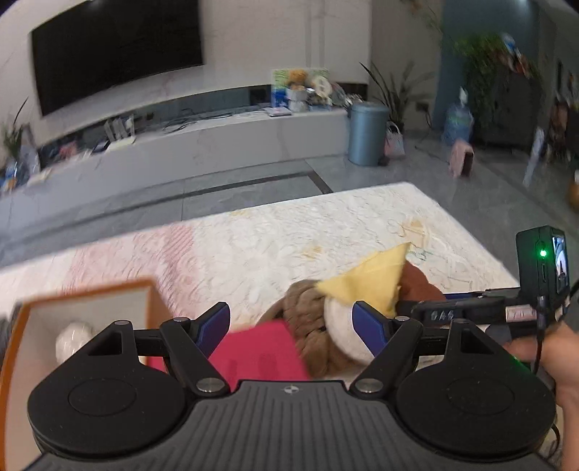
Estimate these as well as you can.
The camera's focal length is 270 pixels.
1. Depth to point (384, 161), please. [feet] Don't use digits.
five feet
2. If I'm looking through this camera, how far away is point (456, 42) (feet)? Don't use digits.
five feet
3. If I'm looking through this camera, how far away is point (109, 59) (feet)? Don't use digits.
three feet
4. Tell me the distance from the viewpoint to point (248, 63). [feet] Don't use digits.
five feet
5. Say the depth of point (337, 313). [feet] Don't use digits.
one foot
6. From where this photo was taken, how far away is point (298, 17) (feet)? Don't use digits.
four feet
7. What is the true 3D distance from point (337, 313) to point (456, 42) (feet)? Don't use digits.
eight feet
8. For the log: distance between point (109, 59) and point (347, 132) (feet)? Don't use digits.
five feet
